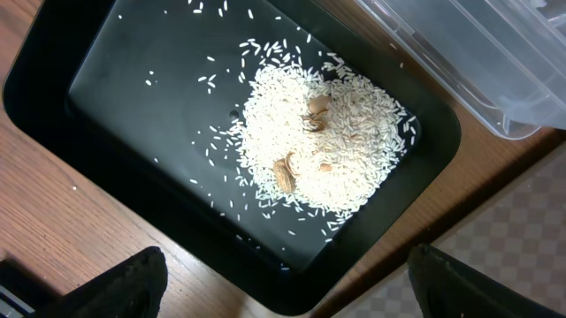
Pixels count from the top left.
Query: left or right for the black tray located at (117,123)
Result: left
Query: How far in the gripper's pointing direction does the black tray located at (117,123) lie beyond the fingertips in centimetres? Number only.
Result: 15.6
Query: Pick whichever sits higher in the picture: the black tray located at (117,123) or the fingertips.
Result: the black tray located at (117,123)
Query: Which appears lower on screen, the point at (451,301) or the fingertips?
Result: the point at (451,301)
